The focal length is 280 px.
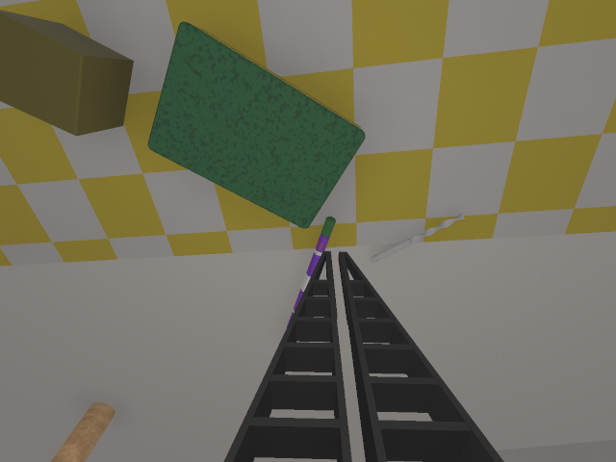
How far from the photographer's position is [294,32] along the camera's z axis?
0.156 metres

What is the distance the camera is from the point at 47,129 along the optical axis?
0.189 metres

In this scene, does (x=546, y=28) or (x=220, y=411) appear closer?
(x=546, y=28)

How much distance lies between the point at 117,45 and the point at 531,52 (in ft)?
0.773

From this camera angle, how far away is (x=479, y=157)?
0.182m

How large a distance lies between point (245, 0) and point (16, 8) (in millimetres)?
131

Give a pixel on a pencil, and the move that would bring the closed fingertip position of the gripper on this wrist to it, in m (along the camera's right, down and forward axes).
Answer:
(316, 255), offset (-0.005, 0.008, 0.093)

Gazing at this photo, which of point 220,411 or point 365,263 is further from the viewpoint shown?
point 220,411

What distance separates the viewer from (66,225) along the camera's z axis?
224 mm

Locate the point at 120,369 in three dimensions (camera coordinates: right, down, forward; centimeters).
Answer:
(-20.8, 15.3, 31.0)

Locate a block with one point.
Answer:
(62, 75)

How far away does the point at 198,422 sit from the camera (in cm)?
35.3

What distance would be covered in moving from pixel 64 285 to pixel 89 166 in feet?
0.425

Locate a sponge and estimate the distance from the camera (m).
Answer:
(249, 128), 0.157 m

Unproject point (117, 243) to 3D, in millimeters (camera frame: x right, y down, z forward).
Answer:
(-156, 10, 229)

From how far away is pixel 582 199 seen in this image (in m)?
0.192

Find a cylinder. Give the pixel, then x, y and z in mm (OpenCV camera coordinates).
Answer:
(86, 434), at (-250, 230, 315)

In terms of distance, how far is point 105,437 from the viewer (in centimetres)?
38.4

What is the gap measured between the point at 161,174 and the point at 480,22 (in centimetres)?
21.6

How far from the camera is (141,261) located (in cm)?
23.8
